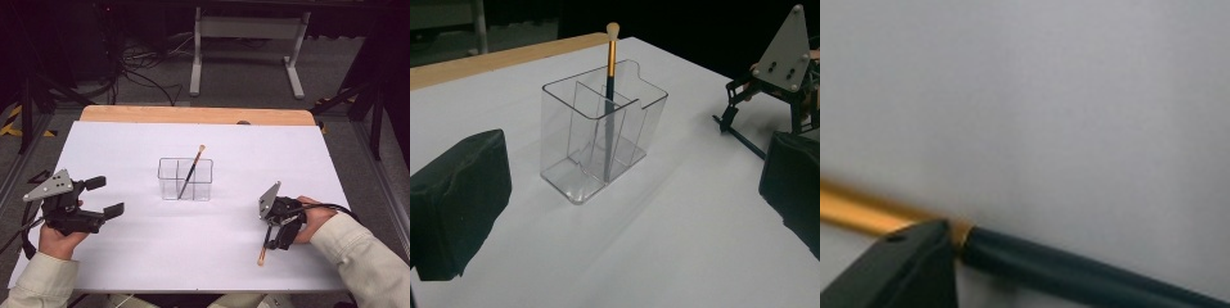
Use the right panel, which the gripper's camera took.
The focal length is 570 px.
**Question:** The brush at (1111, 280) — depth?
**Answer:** 10 cm

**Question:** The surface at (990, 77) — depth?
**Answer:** 11 cm

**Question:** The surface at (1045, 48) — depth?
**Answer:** 11 cm

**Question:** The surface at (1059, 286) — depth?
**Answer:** 10 cm

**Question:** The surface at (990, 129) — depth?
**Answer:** 11 cm

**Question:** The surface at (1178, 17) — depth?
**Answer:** 10 cm

